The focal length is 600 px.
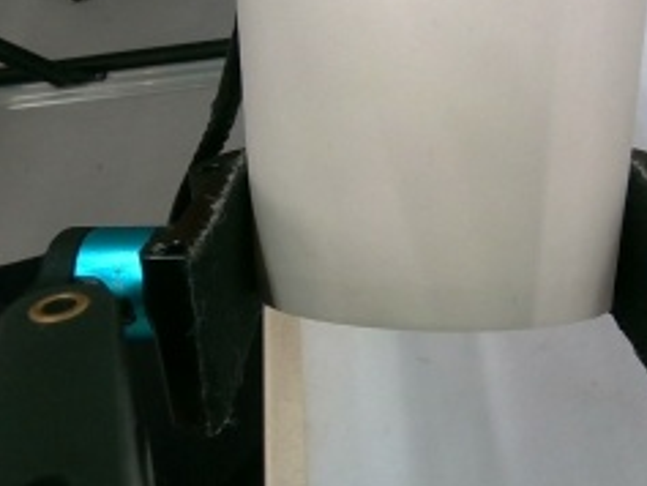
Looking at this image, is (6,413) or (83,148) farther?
(83,148)

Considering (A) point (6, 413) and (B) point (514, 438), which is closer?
(A) point (6, 413)

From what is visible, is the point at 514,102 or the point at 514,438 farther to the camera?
the point at 514,438

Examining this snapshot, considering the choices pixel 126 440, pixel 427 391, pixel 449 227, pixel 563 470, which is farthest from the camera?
pixel 427 391

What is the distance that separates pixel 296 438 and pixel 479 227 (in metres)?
0.155

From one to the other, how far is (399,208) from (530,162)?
0.71 inches

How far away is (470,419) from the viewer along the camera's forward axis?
0.203 meters

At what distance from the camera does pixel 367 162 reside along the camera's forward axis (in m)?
0.077

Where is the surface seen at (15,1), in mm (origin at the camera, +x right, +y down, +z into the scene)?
(-988, -780, 1978)

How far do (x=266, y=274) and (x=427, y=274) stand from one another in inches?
1.05

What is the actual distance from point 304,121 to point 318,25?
1.2cm

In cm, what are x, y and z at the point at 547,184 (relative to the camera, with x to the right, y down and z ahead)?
(3.0, -0.8, 7.6)

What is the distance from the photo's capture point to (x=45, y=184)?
4.584 feet

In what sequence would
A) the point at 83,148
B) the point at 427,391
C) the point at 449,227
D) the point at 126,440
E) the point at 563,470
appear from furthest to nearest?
the point at 83,148
the point at 427,391
the point at 563,470
the point at 449,227
the point at 126,440

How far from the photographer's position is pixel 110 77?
160.6 cm

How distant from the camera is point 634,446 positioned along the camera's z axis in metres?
0.185

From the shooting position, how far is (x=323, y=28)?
74 millimetres

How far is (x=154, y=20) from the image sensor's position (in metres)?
1.749

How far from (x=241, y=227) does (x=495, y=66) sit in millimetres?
44

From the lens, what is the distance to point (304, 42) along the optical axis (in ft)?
0.248

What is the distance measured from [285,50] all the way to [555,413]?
6.63 inches

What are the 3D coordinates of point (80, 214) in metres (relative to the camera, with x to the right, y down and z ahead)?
(-0.512, -0.062, 1.312)

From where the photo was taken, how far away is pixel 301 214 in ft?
0.279
